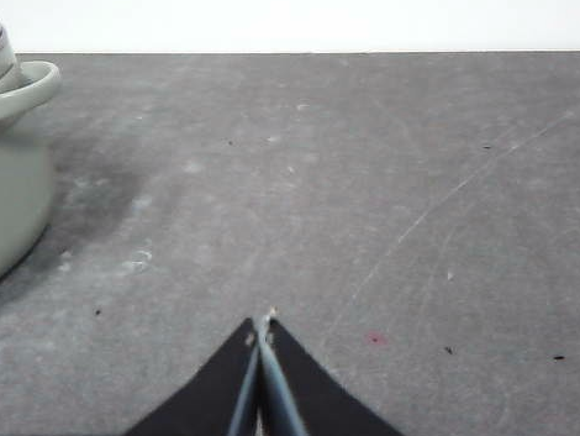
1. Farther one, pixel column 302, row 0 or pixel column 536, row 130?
Pixel column 302, row 0, I'd say.
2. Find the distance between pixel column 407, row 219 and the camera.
Roughly 39.8 cm.
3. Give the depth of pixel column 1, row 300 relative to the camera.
Maybe 33.0 cm.
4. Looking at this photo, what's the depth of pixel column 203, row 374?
It's roughly 9.8 cm from the lens.
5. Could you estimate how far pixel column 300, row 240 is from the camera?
Estimated at 37.8 cm.
